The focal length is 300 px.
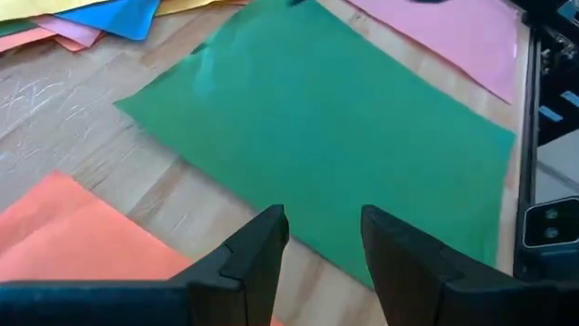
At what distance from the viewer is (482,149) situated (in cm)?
30.9

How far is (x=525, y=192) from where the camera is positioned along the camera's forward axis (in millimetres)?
297

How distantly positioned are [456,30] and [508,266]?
30.8 cm

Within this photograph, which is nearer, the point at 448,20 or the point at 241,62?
the point at 241,62

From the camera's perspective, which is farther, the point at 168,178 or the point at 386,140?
the point at 386,140

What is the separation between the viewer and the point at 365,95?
0.291 m

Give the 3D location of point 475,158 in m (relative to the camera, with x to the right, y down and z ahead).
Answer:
(0.188, -0.005, 0.300)

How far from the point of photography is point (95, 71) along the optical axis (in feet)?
0.718

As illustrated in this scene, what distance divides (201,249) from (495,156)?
11.93 inches

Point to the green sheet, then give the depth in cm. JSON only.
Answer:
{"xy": [337, 136], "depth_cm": 25.9}

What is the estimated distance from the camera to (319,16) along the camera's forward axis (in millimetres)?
324

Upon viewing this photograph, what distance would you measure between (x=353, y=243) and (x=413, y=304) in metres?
0.154

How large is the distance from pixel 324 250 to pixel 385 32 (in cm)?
26.9

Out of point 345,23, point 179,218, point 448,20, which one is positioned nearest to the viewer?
point 179,218

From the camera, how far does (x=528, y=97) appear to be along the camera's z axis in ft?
1.248

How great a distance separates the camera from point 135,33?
0.240 metres

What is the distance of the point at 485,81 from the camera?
36.8cm

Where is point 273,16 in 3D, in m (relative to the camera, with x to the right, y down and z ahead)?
(-0.016, -0.147, 0.302)
